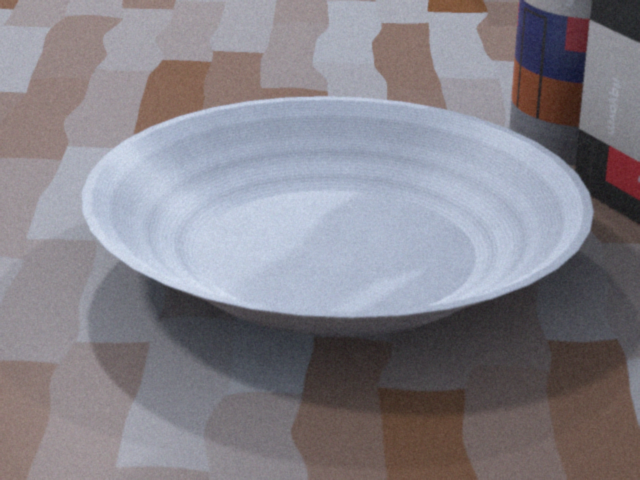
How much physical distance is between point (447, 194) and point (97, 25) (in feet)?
0.741

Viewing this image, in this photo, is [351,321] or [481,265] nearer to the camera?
[351,321]

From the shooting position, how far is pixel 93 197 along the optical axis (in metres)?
0.523

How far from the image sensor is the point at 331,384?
1.557ft

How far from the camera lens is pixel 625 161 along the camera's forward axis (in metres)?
0.566

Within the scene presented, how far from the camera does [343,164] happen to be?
1.918 feet

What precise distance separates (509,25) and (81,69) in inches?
7.43

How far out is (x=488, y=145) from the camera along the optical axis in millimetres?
574

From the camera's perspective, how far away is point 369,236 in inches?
21.56

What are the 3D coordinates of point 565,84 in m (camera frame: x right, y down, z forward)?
(0.086, -0.055, 0.598)

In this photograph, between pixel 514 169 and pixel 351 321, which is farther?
pixel 514 169

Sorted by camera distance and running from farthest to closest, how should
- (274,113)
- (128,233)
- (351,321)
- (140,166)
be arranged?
1. (274,113)
2. (140,166)
3. (128,233)
4. (351,321)

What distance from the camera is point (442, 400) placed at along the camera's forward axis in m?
0.468

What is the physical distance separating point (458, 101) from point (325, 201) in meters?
0.113

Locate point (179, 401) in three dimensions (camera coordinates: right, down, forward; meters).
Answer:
(-0.038, 0.044, 0.465)

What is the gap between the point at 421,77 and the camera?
0.684 m

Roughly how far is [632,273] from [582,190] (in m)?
0.031

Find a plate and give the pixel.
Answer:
(337, 211)
